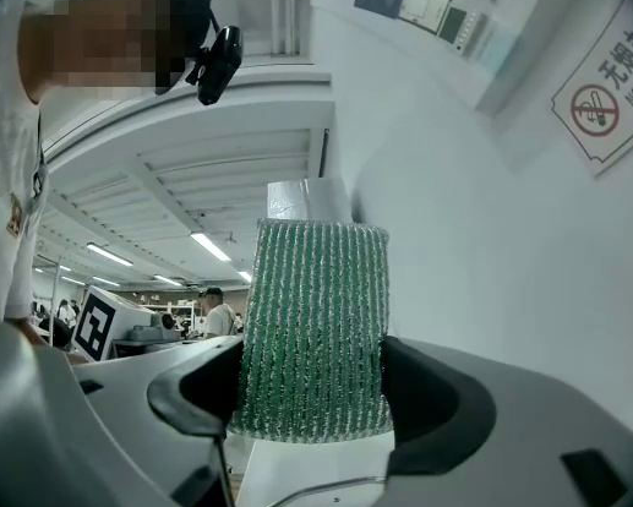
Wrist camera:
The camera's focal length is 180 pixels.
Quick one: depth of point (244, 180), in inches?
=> 77.9 in.
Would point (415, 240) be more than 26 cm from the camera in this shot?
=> Yes.
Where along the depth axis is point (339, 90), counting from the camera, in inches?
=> Its depth is about 36.5 in.
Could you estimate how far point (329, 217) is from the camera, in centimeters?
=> Depth: 75.8 cm.
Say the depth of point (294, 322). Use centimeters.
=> It's 10.0 cm away.
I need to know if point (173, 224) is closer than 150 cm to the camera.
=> No.
